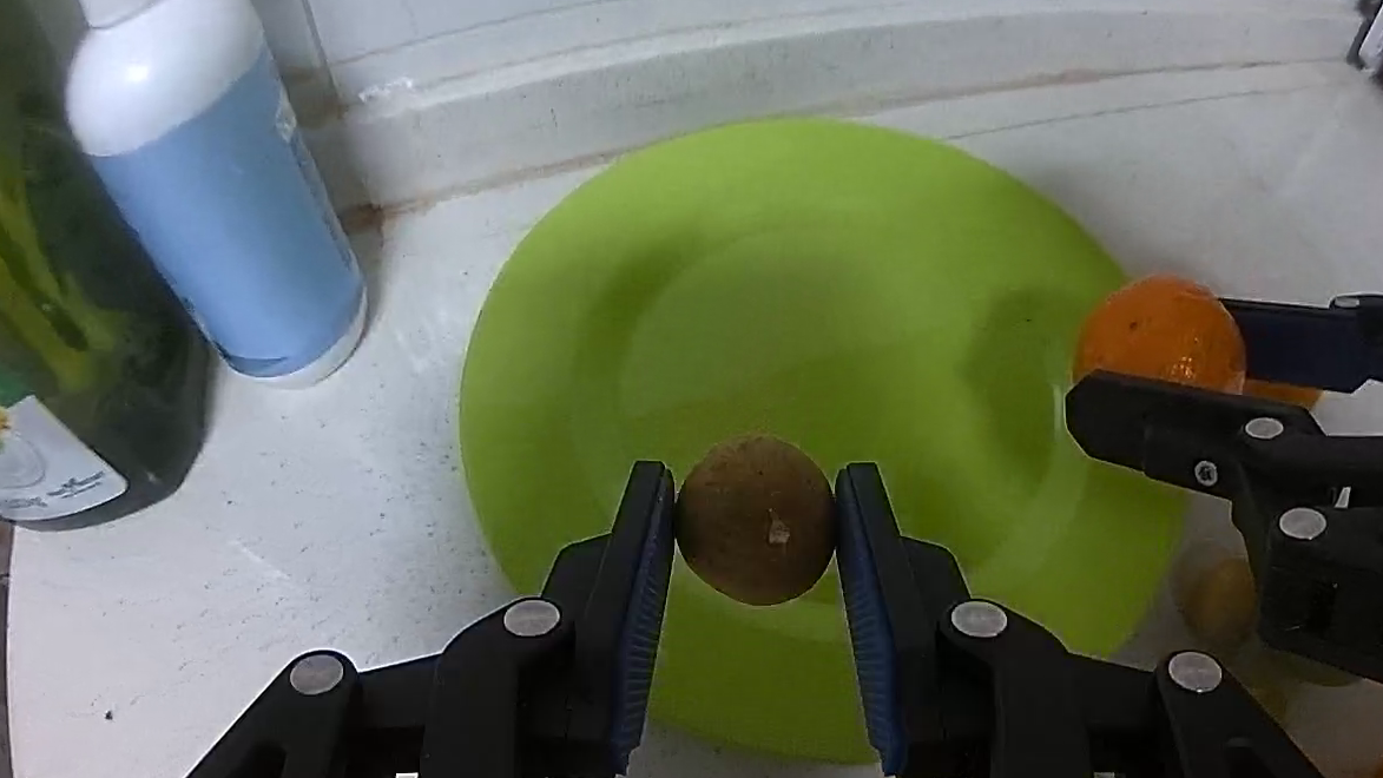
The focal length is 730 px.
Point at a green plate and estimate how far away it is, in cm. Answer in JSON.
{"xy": [856, 294], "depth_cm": 23.9}
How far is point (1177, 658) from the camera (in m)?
0.065
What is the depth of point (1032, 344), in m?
0.227
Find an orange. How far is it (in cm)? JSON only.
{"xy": [1158, 325], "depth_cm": 13.2}
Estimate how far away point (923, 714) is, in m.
0.067
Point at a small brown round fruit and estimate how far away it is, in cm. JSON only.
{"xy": [758, 501], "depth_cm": 10.9}
